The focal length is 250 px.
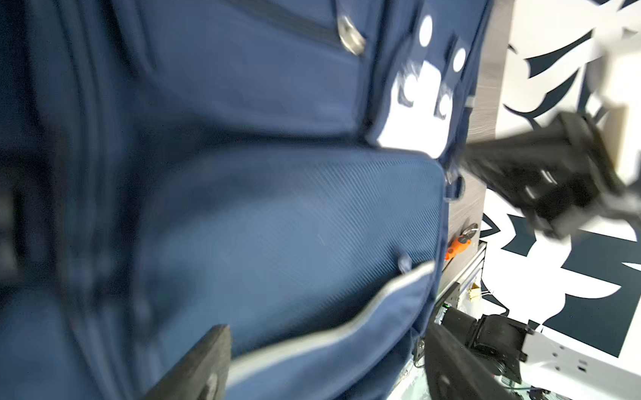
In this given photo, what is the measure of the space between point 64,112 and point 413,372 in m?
0.596

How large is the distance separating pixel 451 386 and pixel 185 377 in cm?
7.6

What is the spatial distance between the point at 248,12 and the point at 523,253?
0.822m

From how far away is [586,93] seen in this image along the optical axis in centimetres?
52.3

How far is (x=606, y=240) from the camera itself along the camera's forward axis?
547 mm

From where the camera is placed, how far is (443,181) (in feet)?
0.784

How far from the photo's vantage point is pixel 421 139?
0.659ft

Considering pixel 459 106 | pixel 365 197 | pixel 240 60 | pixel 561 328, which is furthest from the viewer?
pixel 561 328

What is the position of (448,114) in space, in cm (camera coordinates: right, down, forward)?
(11.4, -7.1, 22.4)

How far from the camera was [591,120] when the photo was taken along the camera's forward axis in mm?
198

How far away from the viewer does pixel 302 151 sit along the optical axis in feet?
0.393

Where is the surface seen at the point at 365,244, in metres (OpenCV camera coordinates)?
(0.031, 0.028, 0.174)

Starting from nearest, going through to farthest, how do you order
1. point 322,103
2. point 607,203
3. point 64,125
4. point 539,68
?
point 64,125 → point 322,103 → point 607,203 → point 539,68

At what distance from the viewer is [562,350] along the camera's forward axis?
1.224 feet

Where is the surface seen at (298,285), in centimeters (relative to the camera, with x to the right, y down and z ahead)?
(-1.2, 4.5, 14.3)

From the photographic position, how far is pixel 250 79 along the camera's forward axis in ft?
0.313

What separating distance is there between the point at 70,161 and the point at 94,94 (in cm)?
2.0

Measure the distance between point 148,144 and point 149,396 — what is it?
66 millimetres

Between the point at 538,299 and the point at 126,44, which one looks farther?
the point at 538,299

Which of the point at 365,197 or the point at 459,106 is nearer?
the point at 365,197

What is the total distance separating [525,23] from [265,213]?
0.755 meters

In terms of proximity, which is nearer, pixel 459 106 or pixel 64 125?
pixel 64 125

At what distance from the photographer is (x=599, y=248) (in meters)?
0.558
